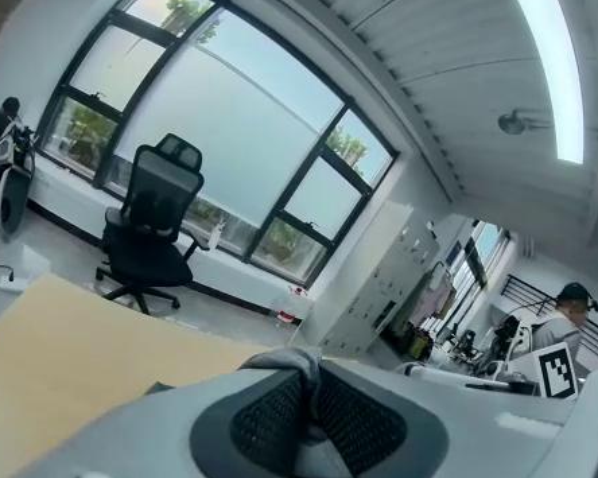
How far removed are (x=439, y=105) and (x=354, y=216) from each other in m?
1.544

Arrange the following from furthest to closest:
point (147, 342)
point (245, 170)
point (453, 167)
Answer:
point (453, 167) > point (245, 170) > point (147, 342)

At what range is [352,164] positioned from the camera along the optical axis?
2311 mm

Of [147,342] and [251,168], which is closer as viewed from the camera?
[147,342]

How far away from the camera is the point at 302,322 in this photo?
2271 millimetres

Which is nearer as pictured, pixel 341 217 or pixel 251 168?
pixel 251 168

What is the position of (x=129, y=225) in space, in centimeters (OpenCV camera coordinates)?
(-113.6, -11.5, 116.2)

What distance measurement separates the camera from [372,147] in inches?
91.86

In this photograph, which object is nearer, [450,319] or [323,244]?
[323,244]

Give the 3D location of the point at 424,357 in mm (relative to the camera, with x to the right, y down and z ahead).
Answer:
(2134, 1976, 2728)

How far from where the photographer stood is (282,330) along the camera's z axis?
2042 millimetres

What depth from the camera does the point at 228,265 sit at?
1.862m

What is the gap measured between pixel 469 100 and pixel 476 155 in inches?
29.52

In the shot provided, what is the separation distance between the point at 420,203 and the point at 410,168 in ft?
1.689

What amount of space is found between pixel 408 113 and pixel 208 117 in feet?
6.601

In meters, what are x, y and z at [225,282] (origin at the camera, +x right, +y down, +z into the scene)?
(-0.724, 0.414, 1.906)

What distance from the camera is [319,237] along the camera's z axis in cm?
243.1

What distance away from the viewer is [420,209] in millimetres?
2468

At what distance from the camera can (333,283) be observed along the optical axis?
2.205 meters

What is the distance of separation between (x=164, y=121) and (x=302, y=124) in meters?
1.314

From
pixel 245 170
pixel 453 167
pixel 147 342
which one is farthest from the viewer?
pixel 453 167

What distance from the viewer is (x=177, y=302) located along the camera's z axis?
4.621 ft

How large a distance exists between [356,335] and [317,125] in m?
2.375
